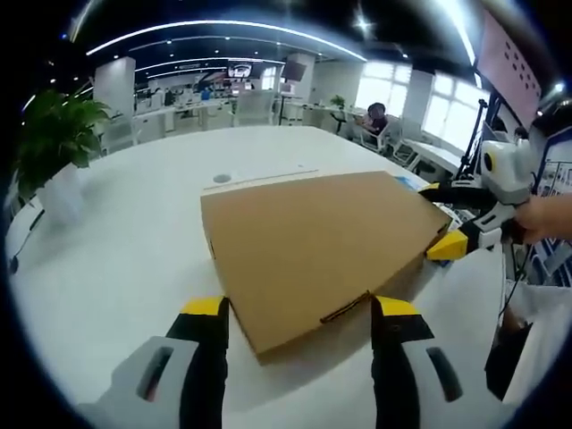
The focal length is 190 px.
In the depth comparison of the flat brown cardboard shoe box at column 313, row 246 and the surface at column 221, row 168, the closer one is the flat brown cardboard shoe box at column 313, row 246.
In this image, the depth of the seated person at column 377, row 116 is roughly 2.50 m.
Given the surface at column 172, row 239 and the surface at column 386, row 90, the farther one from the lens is the surface at column 386, row 90.
